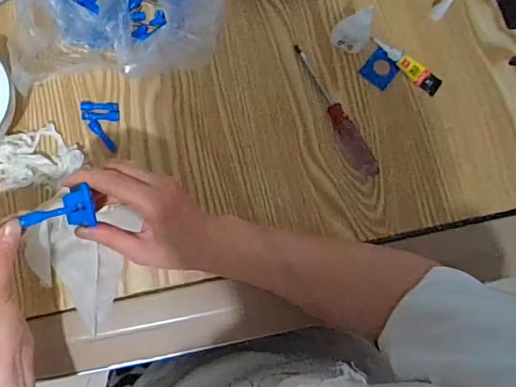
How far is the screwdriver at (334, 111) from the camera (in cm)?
49.7
